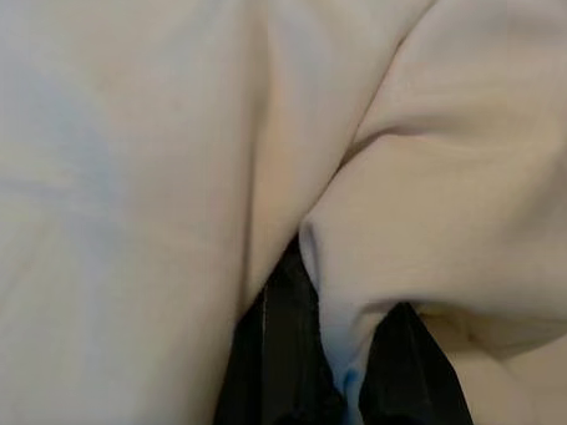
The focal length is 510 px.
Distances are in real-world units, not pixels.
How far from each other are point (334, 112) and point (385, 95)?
12 mm

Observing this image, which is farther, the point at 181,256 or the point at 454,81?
the point at 454,81

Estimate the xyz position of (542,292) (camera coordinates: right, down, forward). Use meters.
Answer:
(0.042, 0.013, 0.084)

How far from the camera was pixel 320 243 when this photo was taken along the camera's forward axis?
7.3 cm

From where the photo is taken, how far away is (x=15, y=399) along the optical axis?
63 millimetres

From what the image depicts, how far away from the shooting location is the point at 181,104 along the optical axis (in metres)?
0.09

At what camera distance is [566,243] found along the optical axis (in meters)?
0.09

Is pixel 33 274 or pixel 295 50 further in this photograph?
pixel 295 50

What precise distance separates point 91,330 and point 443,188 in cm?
5.6

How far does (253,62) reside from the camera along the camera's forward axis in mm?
93

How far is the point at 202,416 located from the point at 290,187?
0.04 metres

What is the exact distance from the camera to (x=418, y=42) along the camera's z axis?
0.339 feet

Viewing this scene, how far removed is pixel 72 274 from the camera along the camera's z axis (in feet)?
0.23

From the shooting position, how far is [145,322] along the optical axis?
0.214 feet

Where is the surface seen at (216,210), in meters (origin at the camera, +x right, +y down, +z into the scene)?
(-0.010, 0.000, 0.076)

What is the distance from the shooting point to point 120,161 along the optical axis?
0.257 ft

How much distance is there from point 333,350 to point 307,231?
18mm

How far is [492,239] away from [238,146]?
0.04 m

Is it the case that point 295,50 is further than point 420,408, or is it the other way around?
point 295,50

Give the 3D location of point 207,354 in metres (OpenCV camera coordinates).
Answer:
(-0.010, 0.019, 0.068)
